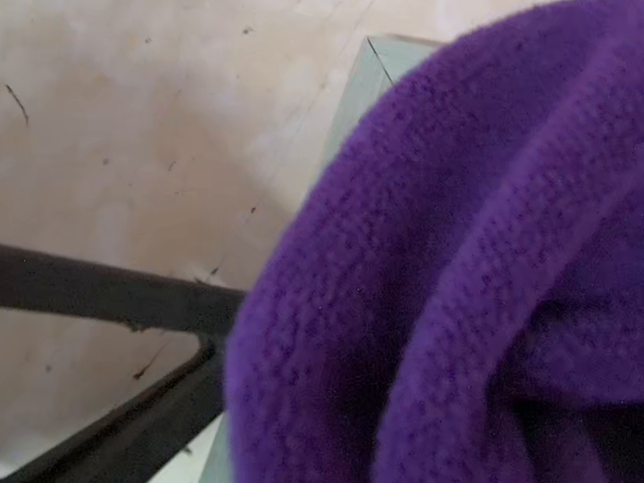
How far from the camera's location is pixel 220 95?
0.662 feet

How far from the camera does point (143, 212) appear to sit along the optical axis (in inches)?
7.70

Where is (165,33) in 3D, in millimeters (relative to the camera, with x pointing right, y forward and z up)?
(-63, 219, 80)

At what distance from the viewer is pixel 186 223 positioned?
189 mm

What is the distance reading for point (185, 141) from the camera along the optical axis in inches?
7.86

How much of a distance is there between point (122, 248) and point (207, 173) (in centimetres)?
3.5

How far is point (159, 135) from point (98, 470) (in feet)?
0.38

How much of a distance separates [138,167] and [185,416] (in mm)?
98

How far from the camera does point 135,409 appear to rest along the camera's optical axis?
133 millimetres

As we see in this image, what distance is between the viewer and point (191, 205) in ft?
0.63

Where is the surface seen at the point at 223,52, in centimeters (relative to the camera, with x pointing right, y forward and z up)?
(-3.8, 20.8, 7.0)

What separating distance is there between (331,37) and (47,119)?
11.5cm

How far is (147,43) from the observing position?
0.22 metres

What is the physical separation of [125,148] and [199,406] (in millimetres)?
107

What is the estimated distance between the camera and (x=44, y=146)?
0.22 meters

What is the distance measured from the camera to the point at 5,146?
222 millimetres

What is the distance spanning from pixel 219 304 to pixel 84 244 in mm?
81

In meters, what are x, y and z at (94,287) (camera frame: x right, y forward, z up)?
(-0.045, 0.120, -0.007)
